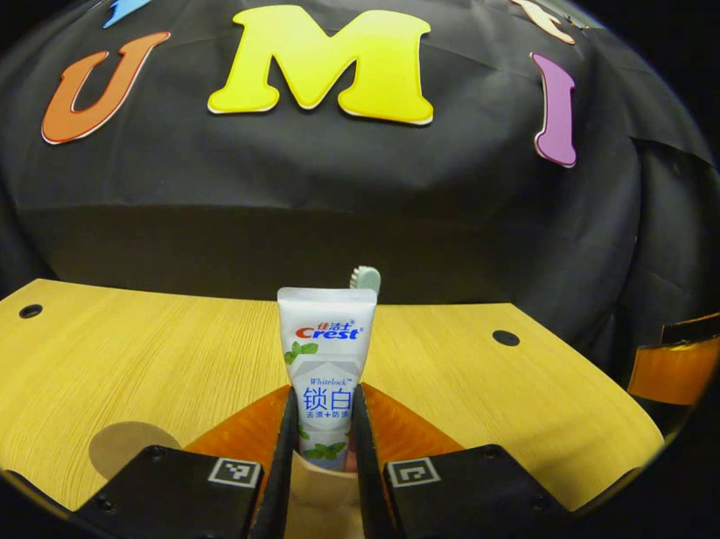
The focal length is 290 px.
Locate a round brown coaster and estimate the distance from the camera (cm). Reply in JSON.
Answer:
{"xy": [132, 445], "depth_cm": 12.2}

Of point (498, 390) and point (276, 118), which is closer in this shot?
point (498, 390)

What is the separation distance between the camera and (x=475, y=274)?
1.573 ft

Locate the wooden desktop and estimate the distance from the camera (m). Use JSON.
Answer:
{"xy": [124, 357], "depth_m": 0.216}

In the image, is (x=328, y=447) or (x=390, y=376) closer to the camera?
(x=328, y=447)

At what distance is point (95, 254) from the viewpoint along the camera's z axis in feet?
1.05

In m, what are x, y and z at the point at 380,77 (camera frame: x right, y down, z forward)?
(0.044, -0.348, 0.346)

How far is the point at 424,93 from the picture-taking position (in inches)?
14.49

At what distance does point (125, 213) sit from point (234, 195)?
0.19 meters

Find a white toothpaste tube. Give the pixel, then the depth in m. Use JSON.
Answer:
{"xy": [327, 367], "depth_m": 0.118}

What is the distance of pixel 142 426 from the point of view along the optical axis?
14.6 centimetres

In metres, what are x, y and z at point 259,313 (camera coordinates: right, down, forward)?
(-0.142, 0.070, 0.373)

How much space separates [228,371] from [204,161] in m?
0.33

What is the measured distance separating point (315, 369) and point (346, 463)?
0.08m

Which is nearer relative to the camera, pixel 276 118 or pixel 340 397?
pixel 340 397

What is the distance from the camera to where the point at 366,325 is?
11.7cm

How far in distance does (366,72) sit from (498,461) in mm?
506

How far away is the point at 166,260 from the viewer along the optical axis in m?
0.36

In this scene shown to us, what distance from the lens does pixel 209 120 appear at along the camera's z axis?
316 mm

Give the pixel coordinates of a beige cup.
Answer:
(323, 492)

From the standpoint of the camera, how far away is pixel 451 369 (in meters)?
0.30
